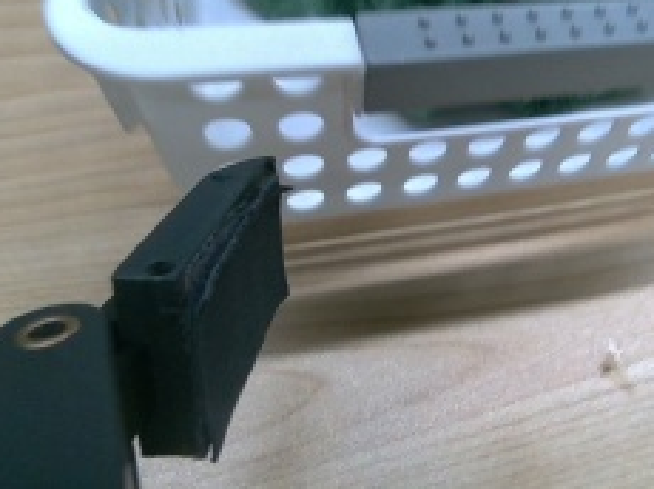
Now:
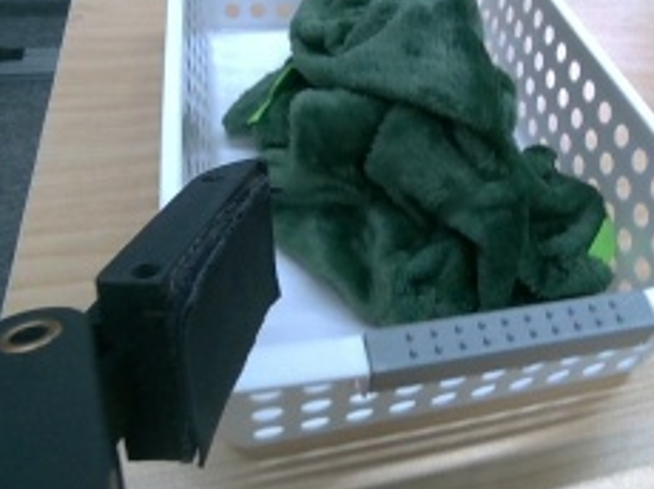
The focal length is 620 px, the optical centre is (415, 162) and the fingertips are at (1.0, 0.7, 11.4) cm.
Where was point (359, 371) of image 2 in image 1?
[350, 61]
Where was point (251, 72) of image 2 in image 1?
out of view
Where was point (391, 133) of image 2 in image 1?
out of view
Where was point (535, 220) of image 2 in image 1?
out of view
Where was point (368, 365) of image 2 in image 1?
[362, 56]
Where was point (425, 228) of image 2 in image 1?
out of view
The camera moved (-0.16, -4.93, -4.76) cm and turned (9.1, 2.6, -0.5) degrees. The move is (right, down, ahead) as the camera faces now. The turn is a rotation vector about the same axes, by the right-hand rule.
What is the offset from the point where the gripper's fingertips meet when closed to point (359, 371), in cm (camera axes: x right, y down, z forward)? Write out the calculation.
Match in image 1: (350, 61)
Lens distortion: small
Without the rotation = (350, 61) rotated by (-9.1, -2.6, 0.5) degrees = (323, 159)
Shift in y = 159 − 371 = -212 px
Pixels from centre = 159 − 162 = -3 px
Depth = (focal length × move down − pixels from centre × move ahead) / shift = (620 × (-4.93) − (-3) × (-4.76)) / (-212) = (-3056.6 − 14.28) / (-212) = -3070.88 / (-212) = 14.5 cm
Right of the camera = (x − centre x) × depth / focal length = (359 − 415) × 14.5 / 620 = -1.3 cm
Down from the camera = (y − centre y) × depth / focal length = (371 − 162) × 14.5 / 620 = 4.9 cm
From the fingertips = (right, down, depth) − fingertips = (-1.3, 4.9, 14.5) − (1.0, 0.7, 11.4) = (-2.3, 4.2, 3.1) cm
Between the fingers? no
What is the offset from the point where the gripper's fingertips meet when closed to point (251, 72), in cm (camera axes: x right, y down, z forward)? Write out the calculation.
Match in image 1: out of view, so can't triangulate
Estimated depth ≈ 33.3 cm
Right of the camera = (x − centre x) × depth / focal length = (251 − 415) × 33.3 / 620 = -8.8 cm
Down from the camera = (y − centre y) × depth / focal length = (72 − 162) × 33.3 / 620 = -4.8 cm
From the fingertips = (right, down, depth) − fingertips = (-8.8, -4.8, 33.3) − (1.0, 0.7, 11.4) = (-9.8, -5.5, 21.9) cm
Between the fingers? no
